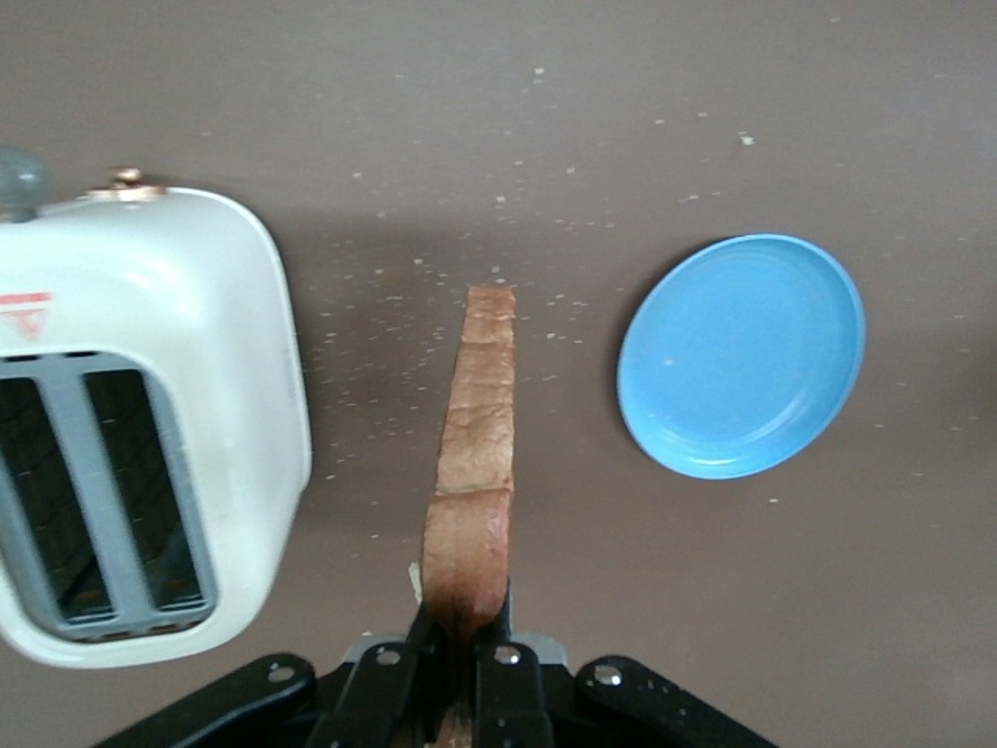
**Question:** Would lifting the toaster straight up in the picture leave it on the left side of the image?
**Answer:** Yes

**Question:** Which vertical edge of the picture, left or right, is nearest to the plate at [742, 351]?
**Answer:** Right

